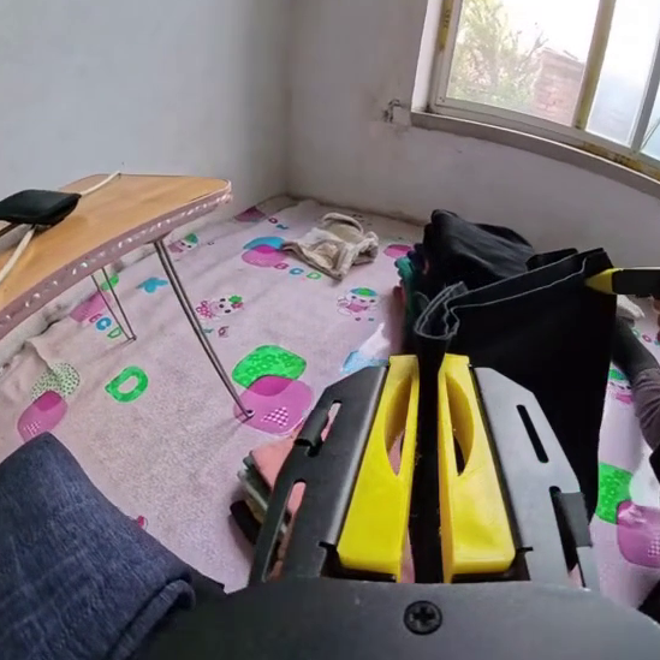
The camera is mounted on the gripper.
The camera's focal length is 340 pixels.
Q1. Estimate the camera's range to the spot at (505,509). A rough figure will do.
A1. roughly 6 cm

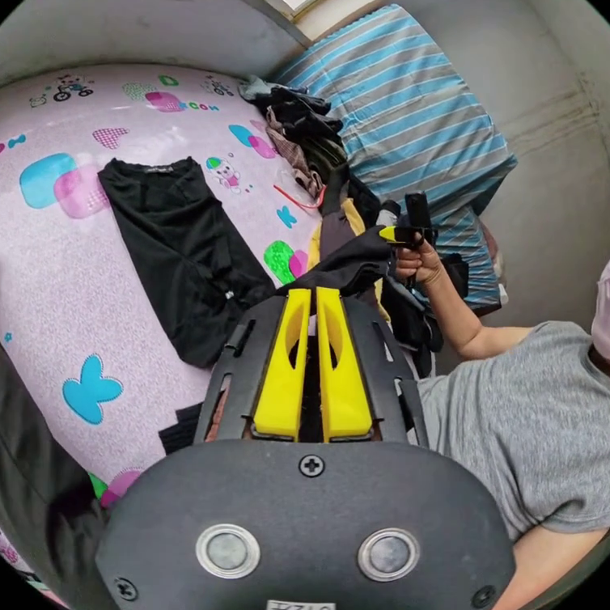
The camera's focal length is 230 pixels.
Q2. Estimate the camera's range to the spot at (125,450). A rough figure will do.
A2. roughly 24 cm

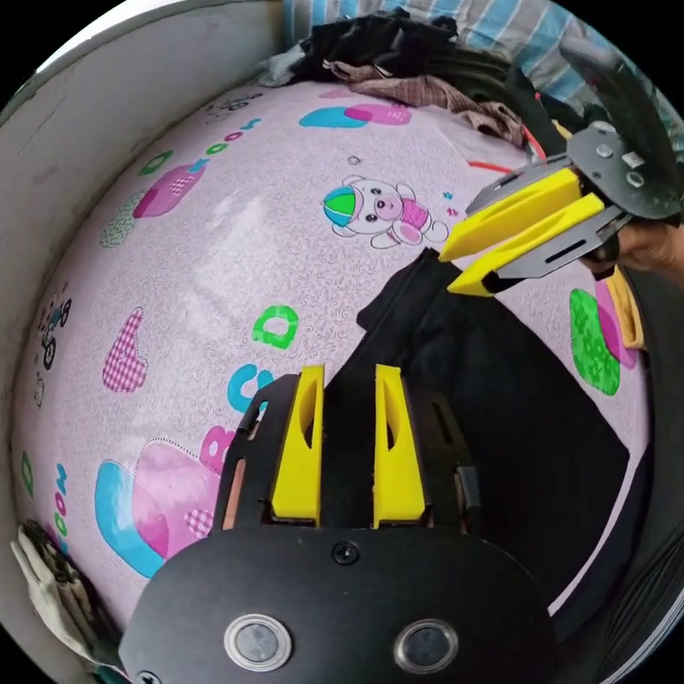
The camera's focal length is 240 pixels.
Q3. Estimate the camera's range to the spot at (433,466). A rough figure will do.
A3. roughly 7 cm

